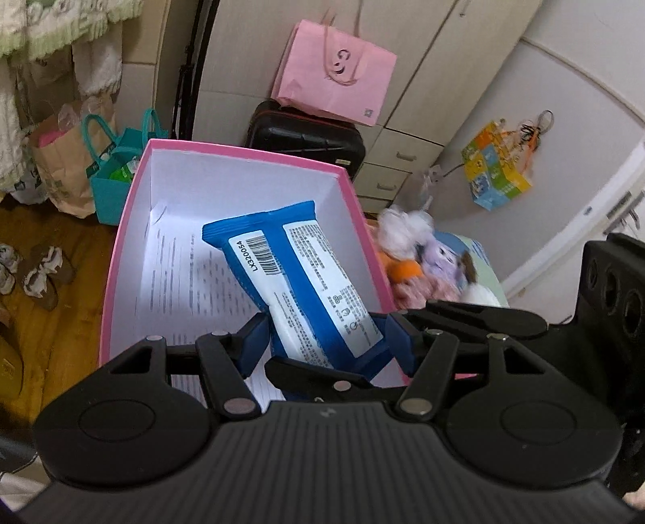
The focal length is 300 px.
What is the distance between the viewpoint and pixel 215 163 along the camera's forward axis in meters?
0.274

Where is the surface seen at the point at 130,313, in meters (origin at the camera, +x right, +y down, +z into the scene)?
(-0.157, 0.052, 0.201)

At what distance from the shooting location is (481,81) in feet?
3.140

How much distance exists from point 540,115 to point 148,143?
1.130 meters

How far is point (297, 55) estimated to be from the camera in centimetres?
70.6

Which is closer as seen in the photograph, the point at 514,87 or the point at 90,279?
the point at 90,279

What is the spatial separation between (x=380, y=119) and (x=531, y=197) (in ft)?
2.034

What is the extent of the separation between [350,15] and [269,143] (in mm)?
474

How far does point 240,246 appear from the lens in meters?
0.153

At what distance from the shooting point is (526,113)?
83.9 cm

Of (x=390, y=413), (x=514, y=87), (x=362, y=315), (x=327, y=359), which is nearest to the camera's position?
(x=390, y=413)

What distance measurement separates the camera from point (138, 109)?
2.885 feet

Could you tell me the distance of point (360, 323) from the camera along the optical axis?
0.551 feet

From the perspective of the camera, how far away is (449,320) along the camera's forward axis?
0.556 ft

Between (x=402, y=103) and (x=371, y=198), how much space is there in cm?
52.3

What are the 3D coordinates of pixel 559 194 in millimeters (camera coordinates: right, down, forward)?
(726, -167, 719)

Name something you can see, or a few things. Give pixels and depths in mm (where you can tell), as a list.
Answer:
- black suitcase (306,133): 818 mm
- pink box (117,274): 163 mm
- printed sheet (177,282): 276 mm
- teal bag (117,177)
- blue wipes packet (290,274): 159 mm
- pink paper bag (335,89): 783 mm

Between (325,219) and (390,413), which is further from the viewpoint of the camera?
(325,219)
